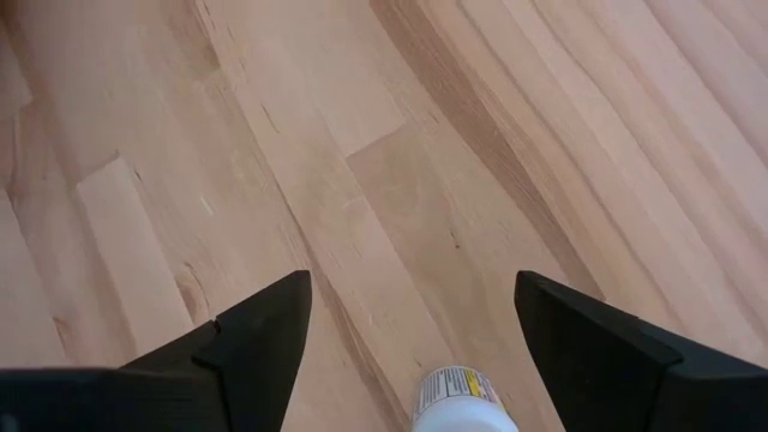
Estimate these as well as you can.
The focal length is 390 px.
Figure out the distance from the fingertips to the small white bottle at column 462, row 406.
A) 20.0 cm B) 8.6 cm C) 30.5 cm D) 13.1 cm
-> B)
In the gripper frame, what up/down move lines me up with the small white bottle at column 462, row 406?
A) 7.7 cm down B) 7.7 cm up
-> A)
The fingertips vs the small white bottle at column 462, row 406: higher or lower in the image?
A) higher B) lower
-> A)
